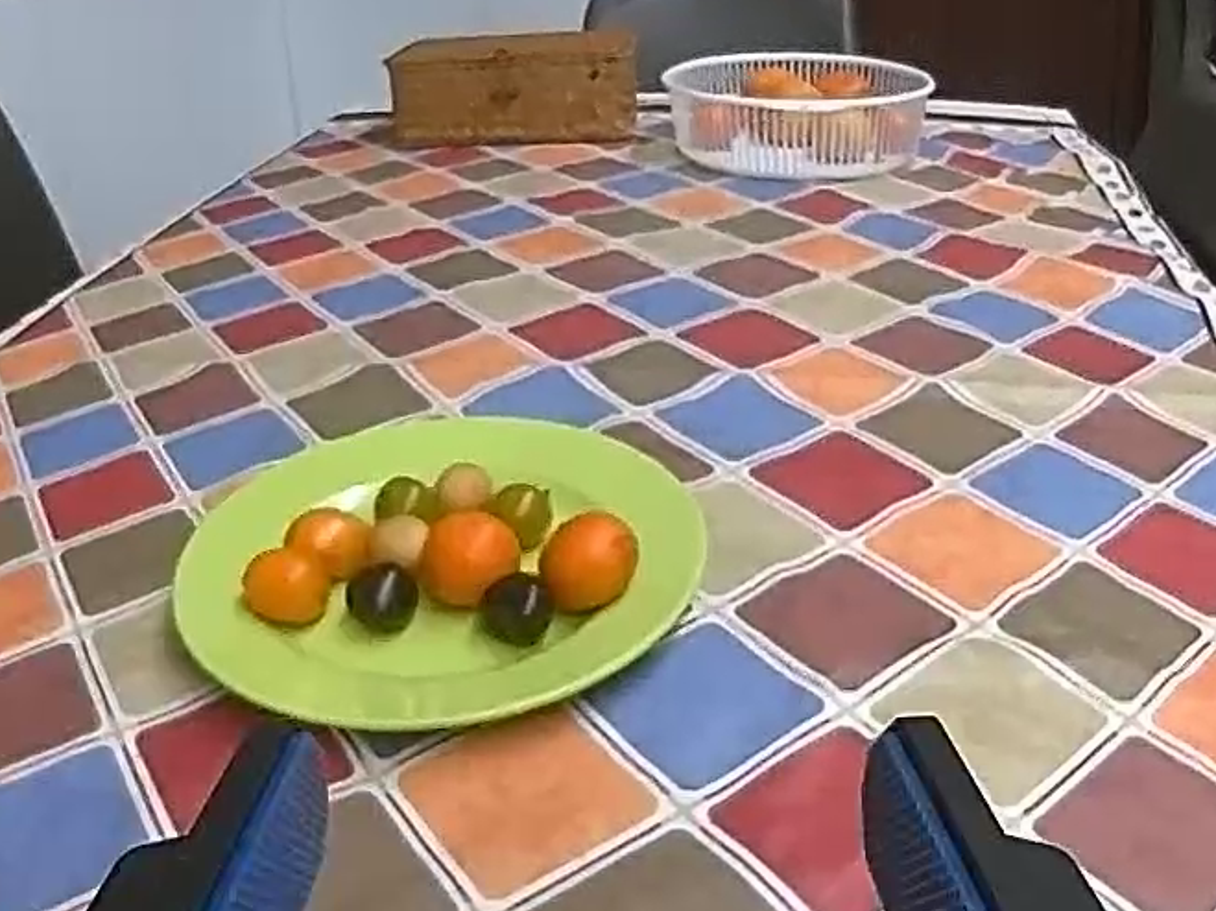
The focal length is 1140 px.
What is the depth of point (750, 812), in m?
0.349
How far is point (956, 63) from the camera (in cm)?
240.6
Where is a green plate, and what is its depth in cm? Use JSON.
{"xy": [417, 679], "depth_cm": 40.2}
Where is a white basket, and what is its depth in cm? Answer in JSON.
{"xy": [737, 130], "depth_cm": 97.0}
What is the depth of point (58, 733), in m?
0.390
